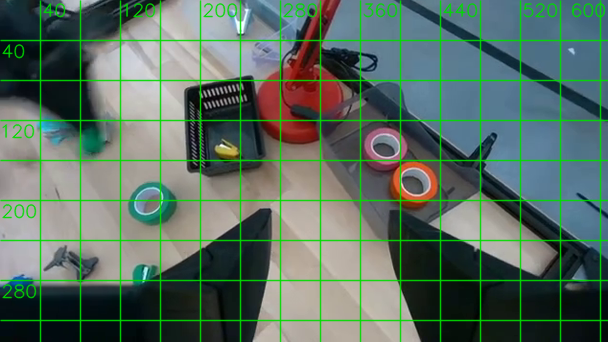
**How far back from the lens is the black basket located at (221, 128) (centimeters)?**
52.9 cm

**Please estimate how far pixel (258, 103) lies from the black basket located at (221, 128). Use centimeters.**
8.8 cm

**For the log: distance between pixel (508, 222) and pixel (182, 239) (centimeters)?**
46.3 cm

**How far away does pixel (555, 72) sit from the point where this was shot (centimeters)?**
159.2 cm

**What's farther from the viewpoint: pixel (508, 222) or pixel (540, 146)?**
pixel (540, 146)

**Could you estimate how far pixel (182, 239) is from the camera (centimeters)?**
45.0 cm

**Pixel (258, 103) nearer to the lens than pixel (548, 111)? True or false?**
true

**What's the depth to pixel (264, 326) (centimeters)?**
39.5 cm

